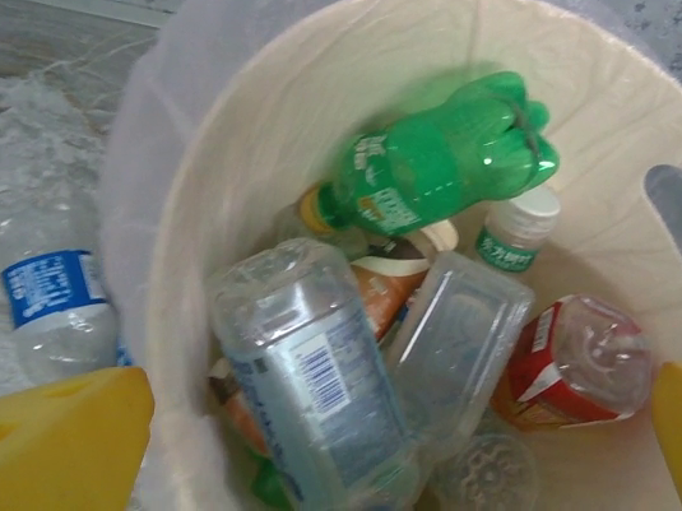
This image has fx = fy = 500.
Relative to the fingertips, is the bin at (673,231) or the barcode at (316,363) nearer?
the barcode
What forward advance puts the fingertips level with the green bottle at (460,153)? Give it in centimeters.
16.1 centimetres
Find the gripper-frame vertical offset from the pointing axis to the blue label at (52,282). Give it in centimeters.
down: 11.8 centimetres
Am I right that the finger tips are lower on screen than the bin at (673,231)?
yes
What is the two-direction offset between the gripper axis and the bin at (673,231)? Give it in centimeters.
right: 14.4 centimetres, then down: 5.2 centimetres
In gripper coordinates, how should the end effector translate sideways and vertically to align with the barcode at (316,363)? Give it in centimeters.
left: 3.2 centimetres, then down: 6.9 centimetres
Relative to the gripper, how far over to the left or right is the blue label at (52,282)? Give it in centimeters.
left: 23.2 centimetres
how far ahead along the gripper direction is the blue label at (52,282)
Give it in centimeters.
20.6 centimetres
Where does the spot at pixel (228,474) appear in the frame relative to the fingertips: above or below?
below
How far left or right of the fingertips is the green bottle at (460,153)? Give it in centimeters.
right: 3.0 centimetres
